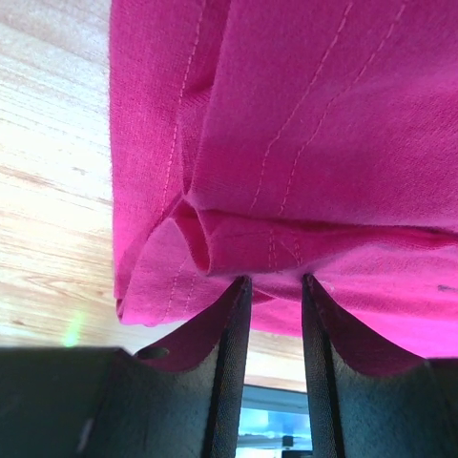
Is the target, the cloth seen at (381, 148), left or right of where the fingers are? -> Right
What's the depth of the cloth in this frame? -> 8.3 centimetres
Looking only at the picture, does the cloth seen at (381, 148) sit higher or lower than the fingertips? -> Higher
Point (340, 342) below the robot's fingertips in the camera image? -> Yes
